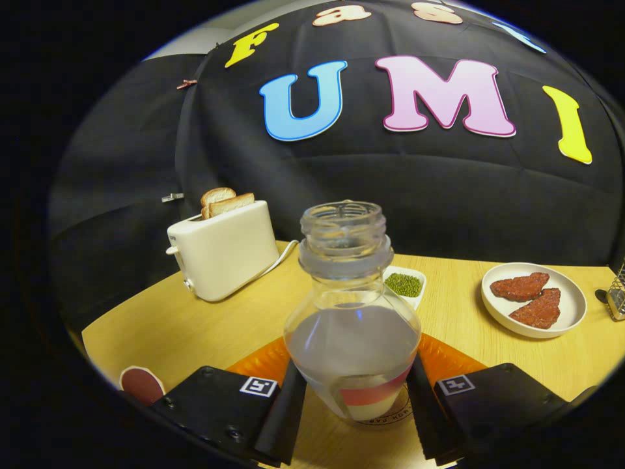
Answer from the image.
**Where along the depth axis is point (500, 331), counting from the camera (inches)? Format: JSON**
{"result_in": 6}

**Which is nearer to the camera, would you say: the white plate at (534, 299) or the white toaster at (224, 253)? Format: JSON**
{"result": "white plate"}

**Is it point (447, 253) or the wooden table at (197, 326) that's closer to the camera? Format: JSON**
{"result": "wooden table at (197, 326)"}

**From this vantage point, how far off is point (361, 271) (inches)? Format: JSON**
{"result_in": 3}

